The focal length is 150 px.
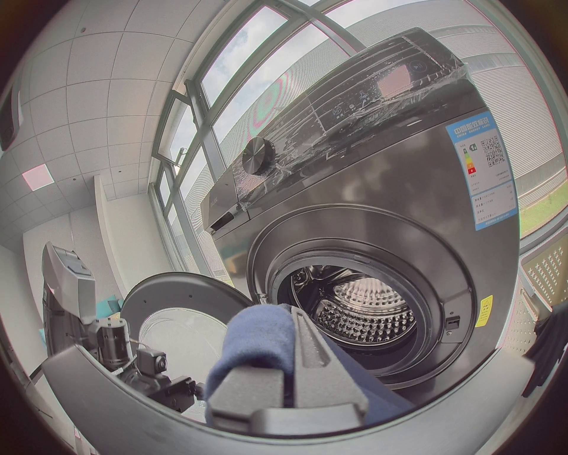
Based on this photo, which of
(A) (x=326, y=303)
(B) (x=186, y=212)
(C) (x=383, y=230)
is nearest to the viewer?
(C) (x=383, y=230)

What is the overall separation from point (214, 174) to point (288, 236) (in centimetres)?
142.8

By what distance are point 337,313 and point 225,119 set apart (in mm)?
1862

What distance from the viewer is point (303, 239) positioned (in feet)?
0.79

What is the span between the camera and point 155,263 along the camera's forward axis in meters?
2.96

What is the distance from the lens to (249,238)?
310mm

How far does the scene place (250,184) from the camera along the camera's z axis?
250 mm

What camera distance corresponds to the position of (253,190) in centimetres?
25.0

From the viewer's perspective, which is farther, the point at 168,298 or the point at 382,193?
the point at 168,298

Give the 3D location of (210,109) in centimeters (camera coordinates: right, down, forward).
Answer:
(-81.8, -129.5, 133.9)

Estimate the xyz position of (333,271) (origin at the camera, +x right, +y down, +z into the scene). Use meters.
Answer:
(0.188, 0.173, 0.564)

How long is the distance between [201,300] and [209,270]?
8.017 feet

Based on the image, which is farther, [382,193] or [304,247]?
[304,247]

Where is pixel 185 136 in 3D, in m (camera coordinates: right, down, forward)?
(-1.410, -1.290, 1.767)

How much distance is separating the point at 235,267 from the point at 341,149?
363mm

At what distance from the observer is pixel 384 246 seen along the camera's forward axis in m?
0.17

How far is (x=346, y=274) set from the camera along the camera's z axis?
0.54m

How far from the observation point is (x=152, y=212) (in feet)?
10.44

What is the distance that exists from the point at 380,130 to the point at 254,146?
6.78 inches

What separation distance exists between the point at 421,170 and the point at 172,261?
14.265 ft

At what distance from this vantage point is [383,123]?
0.12 metres

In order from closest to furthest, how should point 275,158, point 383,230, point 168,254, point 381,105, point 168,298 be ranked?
point 381,105, point 383,230, point 275,158, point 168,298, point 168,254
